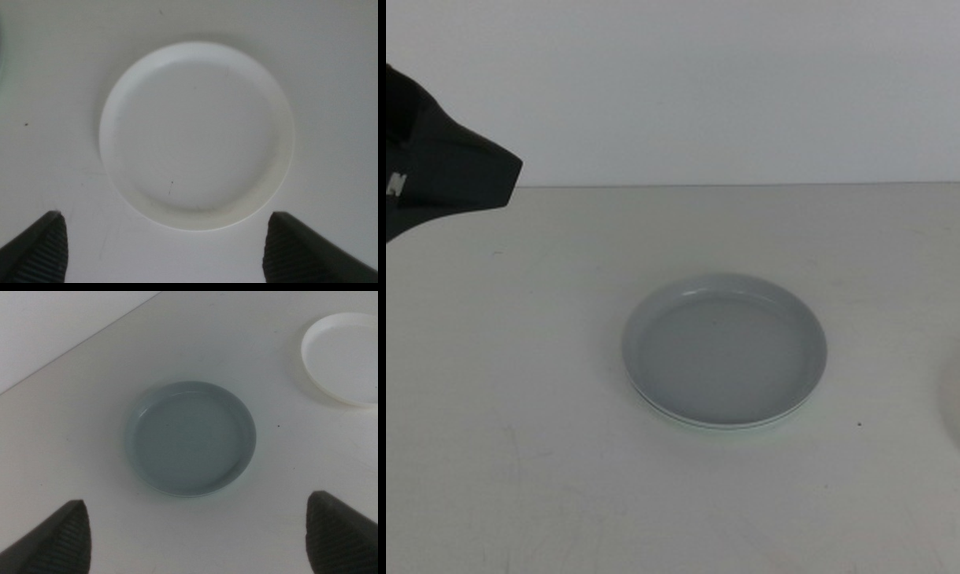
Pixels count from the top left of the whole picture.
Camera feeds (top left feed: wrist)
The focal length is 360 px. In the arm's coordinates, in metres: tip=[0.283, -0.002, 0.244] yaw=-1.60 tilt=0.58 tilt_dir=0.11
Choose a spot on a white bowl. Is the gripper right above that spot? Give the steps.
White bowl: at (196, 145)
Going straight down, the gripper lands at: (176, 230)
Error right in the picture ≈ 0.021 m
Error up in the picture ≈ 0.082 m
Picture right, in the arm's axes = (cos(yaw), sin(yaw)) = (cos(-1.60), sin(-1.60)) = (-0.029, -1.000)
Picture up, in the arm's axes = (-sin(yaw), cos(yaw)) = (1.000, -0.029)
Move = error right * picture right + error up * picture up = 0.021 * (-0.029, -1.000) + 0.082 * (1.000, -0.029) = (0.081, -0.023) m
New position = tip + move = (0.283, -0.002) + (0.081, -0.023) = (0.364, -0.025) m
Distance to move = sqrt(0.081^2 + (-0.023)^2) = 0.084 m
Lined up (within 0.02 m)? 0.084 >= 0.02, so no
